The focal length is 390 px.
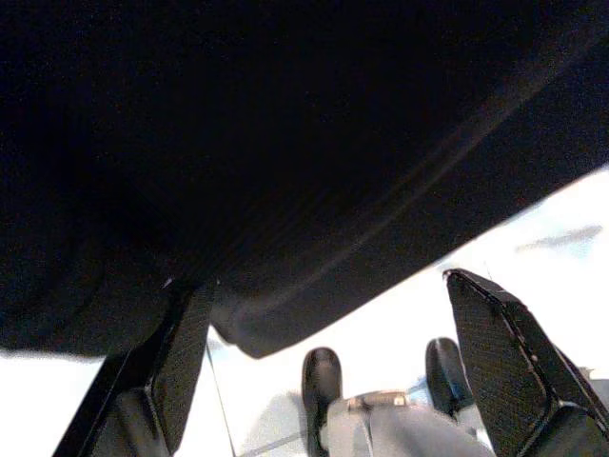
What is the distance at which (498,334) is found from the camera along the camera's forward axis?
85 mm

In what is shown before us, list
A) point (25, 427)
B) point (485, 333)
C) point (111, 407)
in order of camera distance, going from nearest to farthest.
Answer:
point (111, 407) < point (485, 333) < point (25, 427)

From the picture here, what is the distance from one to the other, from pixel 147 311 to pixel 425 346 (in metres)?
0.66

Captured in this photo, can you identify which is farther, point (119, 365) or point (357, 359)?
point (357, 359)

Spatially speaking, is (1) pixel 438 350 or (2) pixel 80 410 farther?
(1) pixel 438 350

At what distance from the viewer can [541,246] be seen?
78.7 cm

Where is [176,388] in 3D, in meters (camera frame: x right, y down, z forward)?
(-0.026, 0.033, 0.078)

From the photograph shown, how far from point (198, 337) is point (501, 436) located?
0.230 ft

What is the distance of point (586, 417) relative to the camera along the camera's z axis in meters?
0.07

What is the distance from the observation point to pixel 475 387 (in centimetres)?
9.5

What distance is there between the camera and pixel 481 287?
3.76 inches

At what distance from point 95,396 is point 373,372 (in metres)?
0.63

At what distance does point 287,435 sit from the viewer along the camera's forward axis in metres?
0.60

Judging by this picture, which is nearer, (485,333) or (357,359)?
(485,333)

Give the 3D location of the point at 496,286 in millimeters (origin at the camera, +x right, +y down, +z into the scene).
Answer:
(46, 15, 94)

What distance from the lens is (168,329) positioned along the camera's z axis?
0.255 ft

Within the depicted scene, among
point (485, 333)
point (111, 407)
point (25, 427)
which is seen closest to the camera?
point (111, 407)

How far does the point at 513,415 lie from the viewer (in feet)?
0.25

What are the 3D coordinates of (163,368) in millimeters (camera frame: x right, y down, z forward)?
(-27, 26, 71)

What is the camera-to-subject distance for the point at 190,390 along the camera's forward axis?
8.5cm

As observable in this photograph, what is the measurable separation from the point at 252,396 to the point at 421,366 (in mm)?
284

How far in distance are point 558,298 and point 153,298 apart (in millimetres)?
863
